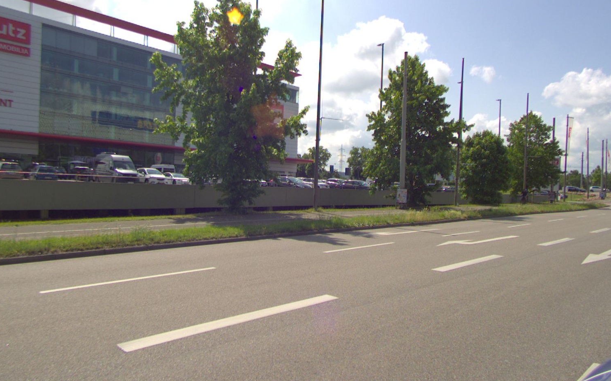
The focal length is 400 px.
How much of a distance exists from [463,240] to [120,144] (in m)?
64.2

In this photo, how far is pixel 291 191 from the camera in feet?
92.8

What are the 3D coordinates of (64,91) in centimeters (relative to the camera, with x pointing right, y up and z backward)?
(-3978, 1580, -6326)

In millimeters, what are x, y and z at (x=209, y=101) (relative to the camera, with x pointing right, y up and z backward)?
(-4510, 4034, -18584)

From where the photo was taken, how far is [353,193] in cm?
3362

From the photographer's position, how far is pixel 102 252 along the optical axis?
8.60 meters

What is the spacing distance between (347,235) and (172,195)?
477 inches

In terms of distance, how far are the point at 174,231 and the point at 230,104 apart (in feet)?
26.6

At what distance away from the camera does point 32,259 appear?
7.64 meters

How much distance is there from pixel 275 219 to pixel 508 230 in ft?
29.0

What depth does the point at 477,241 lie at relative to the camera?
12323 mm

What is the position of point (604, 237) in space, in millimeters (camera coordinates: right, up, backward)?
(9631, -1470, -14153)

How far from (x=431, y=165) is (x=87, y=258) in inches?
901

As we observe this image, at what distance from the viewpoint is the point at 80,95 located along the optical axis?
65.1 meters

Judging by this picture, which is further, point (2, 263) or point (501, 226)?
point (501, 226)

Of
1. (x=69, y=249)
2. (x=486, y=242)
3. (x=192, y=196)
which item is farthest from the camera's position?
(x=192, y=196)

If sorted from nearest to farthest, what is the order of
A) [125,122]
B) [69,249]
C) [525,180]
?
1. [69,249]
2. [525,180]
3. [125,122]

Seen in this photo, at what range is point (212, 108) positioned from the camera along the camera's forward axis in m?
17.4

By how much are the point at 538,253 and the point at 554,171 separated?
4362cm

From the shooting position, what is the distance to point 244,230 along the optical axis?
11836 mm

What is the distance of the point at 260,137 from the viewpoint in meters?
16.6

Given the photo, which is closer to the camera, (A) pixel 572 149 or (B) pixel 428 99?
(B) pixel 428 99
